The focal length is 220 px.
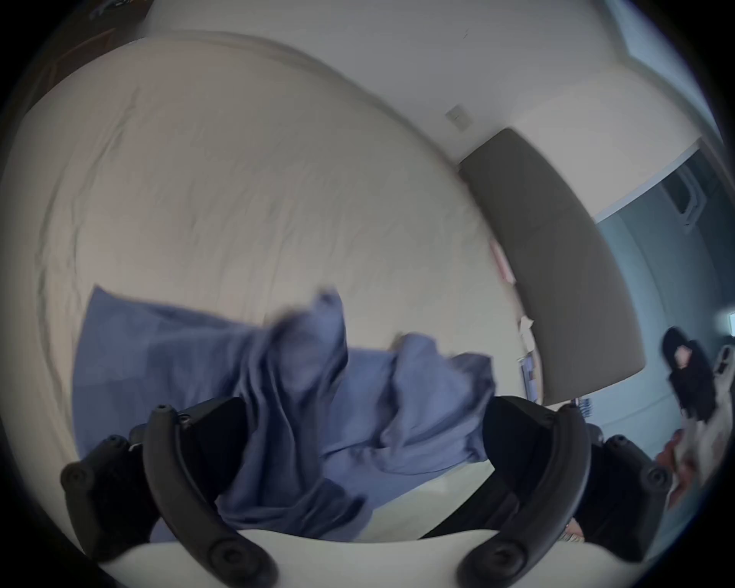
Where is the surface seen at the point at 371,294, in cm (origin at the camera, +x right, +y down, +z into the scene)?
(0.4, 0.0, 26.3)

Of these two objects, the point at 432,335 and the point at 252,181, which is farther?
the point at 432,335

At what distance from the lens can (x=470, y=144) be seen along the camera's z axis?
110.7 cm

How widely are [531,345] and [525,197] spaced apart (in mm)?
723

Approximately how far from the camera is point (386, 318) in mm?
267

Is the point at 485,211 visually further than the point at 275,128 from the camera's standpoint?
Yes

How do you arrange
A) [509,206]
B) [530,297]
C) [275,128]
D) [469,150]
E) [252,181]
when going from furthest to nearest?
1. [469,150]
2. [509,206]
3. [530,297]
4. [275,128]
5. [252,181]

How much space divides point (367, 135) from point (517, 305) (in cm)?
85.7

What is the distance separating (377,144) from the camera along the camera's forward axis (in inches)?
20.23

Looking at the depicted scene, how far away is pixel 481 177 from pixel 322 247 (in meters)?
1.257

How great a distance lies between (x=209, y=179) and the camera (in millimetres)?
166

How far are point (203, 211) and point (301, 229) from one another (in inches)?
4.24

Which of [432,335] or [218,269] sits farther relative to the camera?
[432,335]

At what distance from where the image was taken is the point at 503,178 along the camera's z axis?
933mm

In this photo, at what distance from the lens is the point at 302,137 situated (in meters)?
0.297

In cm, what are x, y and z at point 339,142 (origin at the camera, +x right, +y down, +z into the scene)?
(-5.8, -31.0, 37.1)

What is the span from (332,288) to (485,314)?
47.0cm

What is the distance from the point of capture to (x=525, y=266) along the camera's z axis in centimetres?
81.3

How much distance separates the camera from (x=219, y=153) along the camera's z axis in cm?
18.2

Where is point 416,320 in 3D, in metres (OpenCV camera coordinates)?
(0.070, 0.037, 0.308)

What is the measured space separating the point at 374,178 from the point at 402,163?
0.257 m

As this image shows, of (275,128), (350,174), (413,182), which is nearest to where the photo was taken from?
(275,128)

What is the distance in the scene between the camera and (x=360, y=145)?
43.2 cm
